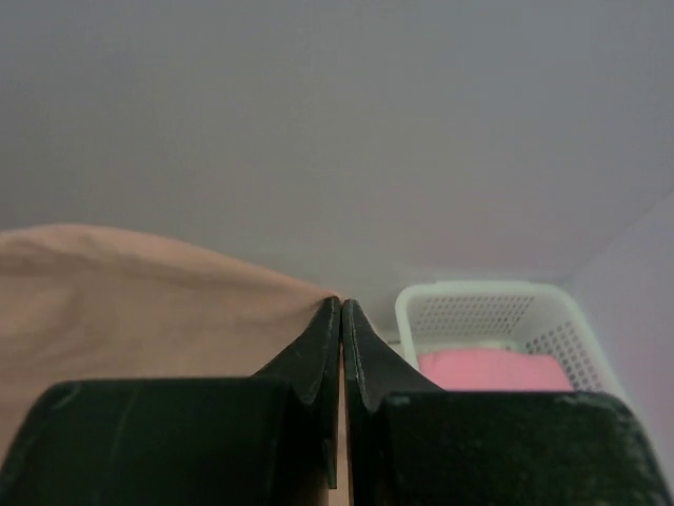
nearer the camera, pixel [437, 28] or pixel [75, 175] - pixel [437, 28]
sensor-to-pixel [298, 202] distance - 36 cm
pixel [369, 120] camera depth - 30 cm
